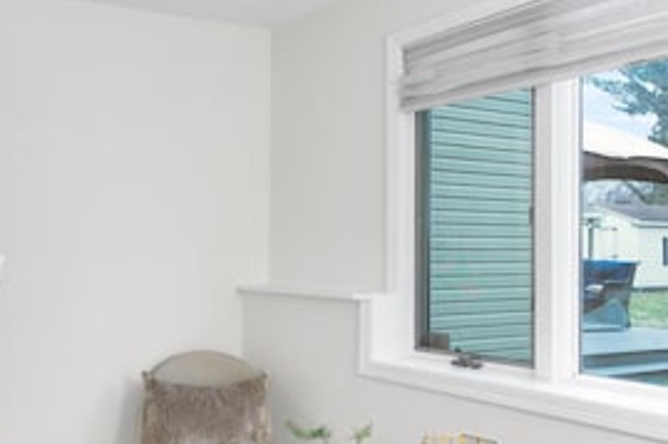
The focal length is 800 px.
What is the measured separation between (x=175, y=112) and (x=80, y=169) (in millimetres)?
528

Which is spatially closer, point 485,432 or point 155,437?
point 485,432

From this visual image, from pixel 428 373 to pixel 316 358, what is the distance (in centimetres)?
63

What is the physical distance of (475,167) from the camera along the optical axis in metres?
3.03

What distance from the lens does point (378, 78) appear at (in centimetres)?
327

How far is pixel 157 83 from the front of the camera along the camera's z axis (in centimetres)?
357

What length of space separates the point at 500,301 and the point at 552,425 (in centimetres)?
57

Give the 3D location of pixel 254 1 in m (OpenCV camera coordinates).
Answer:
(-0.35, -0.92, 3.44)

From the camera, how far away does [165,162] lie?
358 cm

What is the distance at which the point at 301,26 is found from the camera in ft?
12.2

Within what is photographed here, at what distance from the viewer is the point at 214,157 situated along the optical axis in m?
3.72

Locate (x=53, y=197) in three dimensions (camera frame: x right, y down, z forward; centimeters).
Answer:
(-118, -11, 325)

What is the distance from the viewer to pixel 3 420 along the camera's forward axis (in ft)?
10.0

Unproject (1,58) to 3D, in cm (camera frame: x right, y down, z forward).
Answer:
(-135, -67, 314)

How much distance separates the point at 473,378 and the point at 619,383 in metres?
0.45

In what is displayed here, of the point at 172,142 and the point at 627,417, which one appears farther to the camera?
the point at 172,142

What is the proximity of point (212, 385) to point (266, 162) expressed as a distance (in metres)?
1.12

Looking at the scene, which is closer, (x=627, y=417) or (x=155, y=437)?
(x=627, y=417)

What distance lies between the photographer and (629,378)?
254cm

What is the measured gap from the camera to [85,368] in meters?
3.31

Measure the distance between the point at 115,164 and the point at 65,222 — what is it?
0.34m
